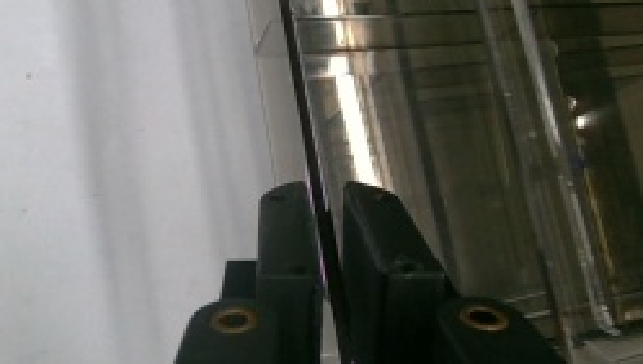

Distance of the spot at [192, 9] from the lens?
The depth is 205 mm.
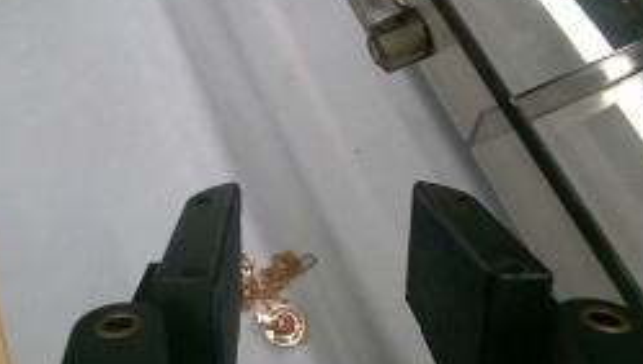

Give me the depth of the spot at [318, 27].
209 mm.
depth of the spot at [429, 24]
About 116 mm from the camera.
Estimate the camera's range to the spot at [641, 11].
Its depth is about 187 mm.
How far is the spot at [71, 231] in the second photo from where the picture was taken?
Its depth is about 179 mm.
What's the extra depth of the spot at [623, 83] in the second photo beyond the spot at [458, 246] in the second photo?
117 mm more distance.
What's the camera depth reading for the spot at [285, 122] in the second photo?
It's about 194 mm away.
